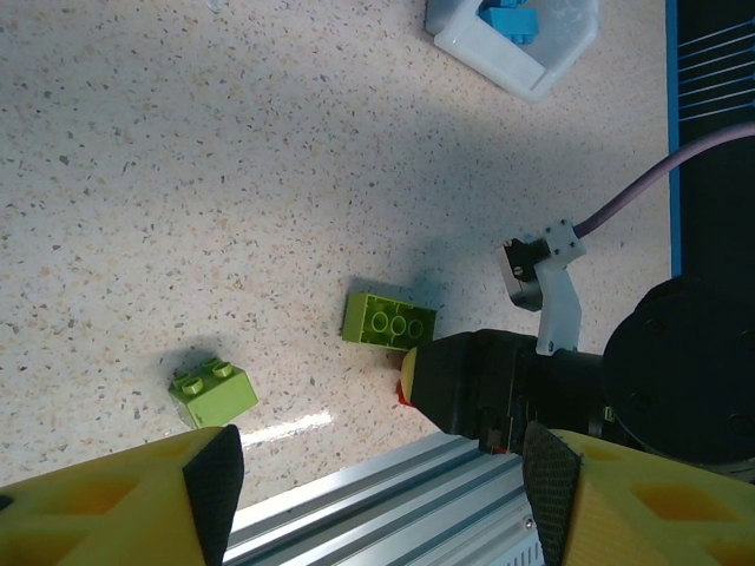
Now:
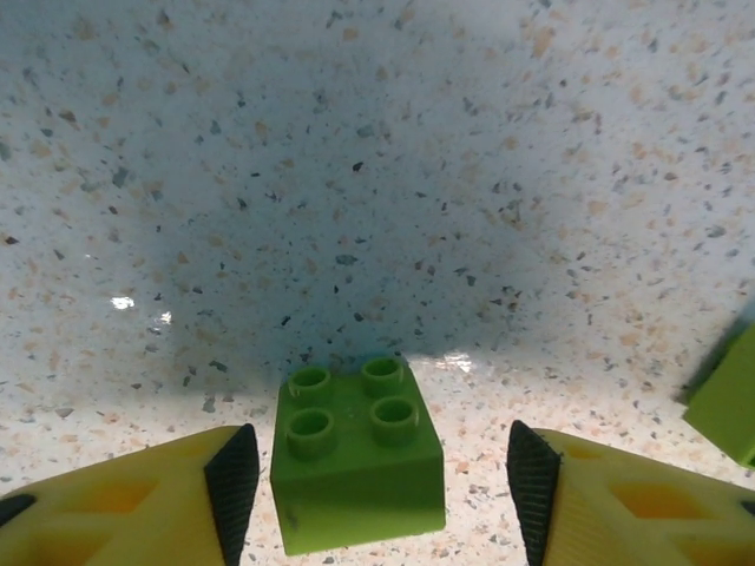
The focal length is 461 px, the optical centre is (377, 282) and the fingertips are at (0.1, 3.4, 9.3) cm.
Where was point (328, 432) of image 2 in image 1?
[200, 380]
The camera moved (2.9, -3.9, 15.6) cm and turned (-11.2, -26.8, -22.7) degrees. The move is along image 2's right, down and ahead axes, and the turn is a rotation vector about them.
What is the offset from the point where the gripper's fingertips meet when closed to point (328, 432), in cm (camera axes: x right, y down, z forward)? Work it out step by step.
Same point in image 1: (200, 380)
Lens distortion: small
Without the rotation = (200, 380) rotated by (11.2, 26.8, 22.7) degrees = (415, 257)
Parallax in y = 257 - 432 = -175 px
Pixels from centre = 257 - 282 = -25 px
Depth = (focal length × move down - pixels from centre × move ahead) / parallax = (461 × (-3.9) - (-25) × 15.6) / (-175) = (-1797.9 - (-390)) / (-175) = -1407.9 / (-175) = 8.0 cm
Right of the camera = (x - centre x) × depth / focal length = (328 - 377) × 8.0 / 461 = -0.9 cm
Down from the camera = (y - centre y) × depth / focal length = (432 - 282) × 8.0 / 461 = 2.6 cm
From the fingertips = (right, down, depth) - fingertips = (-0.9, 2.6, 8.0) - (0.1, 3.4, 9.3) = (-1.0, -0.8, -1.3) cm
Would the fingertips close on that exact spot? maybe
